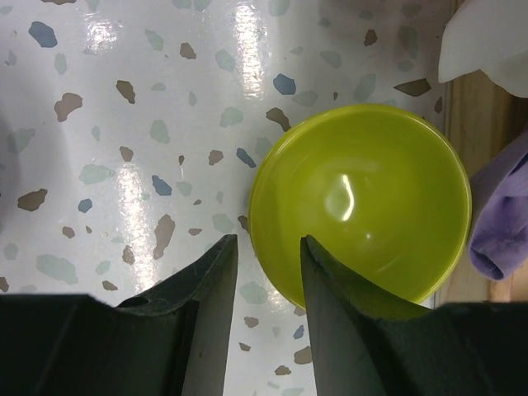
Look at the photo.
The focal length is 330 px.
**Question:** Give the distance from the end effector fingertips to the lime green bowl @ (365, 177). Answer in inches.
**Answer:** Around 3.2 inches

